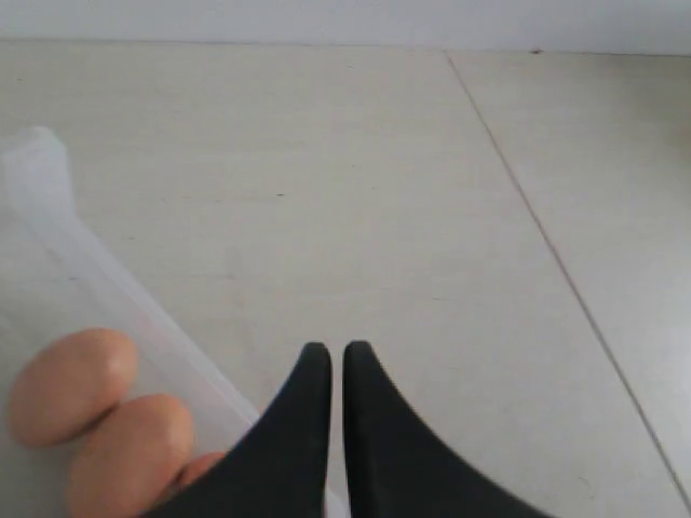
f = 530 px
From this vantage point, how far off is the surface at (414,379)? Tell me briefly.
The camera is 13.1 inches from the surface at (414,379).
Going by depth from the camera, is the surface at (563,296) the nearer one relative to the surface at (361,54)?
Yes
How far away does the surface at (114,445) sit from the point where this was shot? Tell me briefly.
The surface at (114,445) sits about 8.6 inches away.
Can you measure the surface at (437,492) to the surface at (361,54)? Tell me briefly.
I get 19.2 inches.
